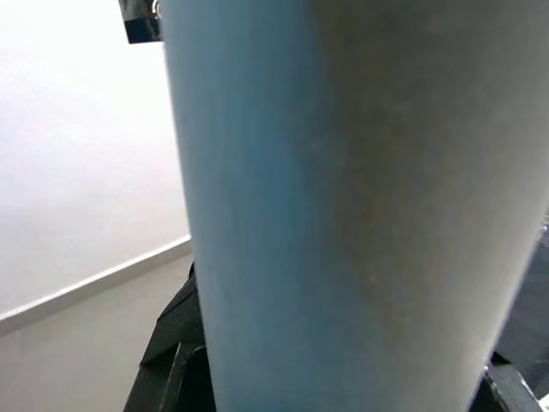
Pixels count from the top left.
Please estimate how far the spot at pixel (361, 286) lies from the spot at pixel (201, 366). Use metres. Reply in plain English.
It's about 0.036 m.
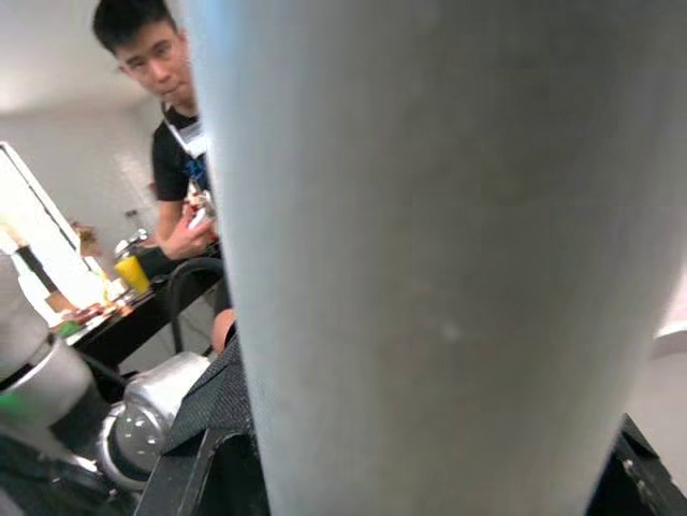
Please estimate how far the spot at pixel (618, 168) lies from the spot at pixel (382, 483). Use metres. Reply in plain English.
It's about 0.051 m.
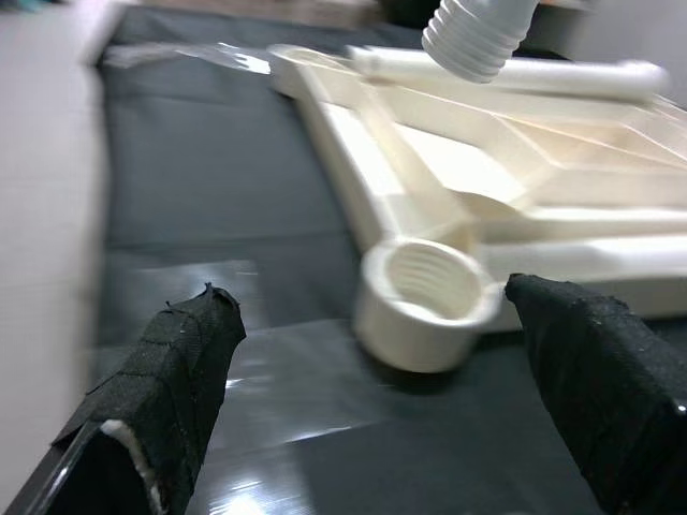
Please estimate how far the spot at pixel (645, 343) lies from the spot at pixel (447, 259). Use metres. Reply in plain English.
It's about 0.144 m.
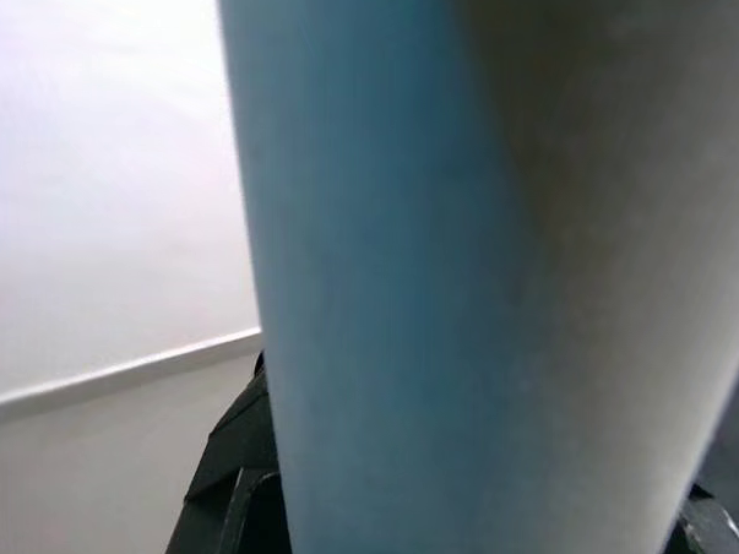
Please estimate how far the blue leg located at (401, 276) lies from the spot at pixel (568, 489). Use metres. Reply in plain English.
It's about 0.032 m.
